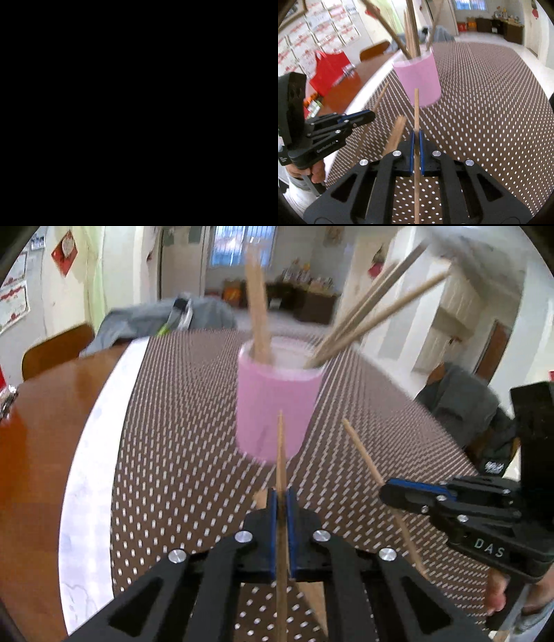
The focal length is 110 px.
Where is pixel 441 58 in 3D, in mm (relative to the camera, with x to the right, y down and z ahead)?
(101, -191, 372)

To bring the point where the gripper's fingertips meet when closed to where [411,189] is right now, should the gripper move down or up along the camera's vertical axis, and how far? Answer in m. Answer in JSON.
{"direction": "down", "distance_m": 0.095}

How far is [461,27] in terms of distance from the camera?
115.34 inches

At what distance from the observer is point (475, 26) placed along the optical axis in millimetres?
2631

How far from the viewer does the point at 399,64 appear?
18.7 centimetres

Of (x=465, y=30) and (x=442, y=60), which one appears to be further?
(x=465, y=30)

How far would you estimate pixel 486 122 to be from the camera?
170mm

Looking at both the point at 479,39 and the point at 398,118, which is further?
the point at 479,39

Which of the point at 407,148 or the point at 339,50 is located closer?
the point at 407,148

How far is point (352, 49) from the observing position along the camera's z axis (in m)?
1.068

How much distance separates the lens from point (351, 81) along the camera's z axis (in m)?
0.564

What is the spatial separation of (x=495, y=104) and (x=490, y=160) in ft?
0.400

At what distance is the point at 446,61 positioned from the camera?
0.348 m

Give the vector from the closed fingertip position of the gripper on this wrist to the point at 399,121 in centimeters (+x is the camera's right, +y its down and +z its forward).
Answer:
(-3.8, -0.7, 11.3)

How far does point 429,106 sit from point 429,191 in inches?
6.90

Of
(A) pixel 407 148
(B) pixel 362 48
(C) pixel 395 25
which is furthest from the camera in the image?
(C) pixel 395 25

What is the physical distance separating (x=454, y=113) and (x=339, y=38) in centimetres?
144.4

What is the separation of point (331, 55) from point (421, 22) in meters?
2.197

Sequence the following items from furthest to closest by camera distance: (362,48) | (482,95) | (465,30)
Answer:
(465,30) > (362,48) > (482,95)

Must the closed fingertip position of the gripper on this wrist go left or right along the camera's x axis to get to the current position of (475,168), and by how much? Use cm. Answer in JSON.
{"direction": "right", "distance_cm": 4.2}

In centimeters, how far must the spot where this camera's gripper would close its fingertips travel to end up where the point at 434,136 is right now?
7.2

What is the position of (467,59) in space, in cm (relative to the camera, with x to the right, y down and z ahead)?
(18.8, -17.8, 32.7)

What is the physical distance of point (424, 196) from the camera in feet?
0.403

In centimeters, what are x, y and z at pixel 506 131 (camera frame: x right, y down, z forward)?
(17.0, 4.3, 14.3)

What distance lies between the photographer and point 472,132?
170 millimetres

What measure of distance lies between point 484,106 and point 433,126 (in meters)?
0.117

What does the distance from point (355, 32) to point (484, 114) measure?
1.645 meters
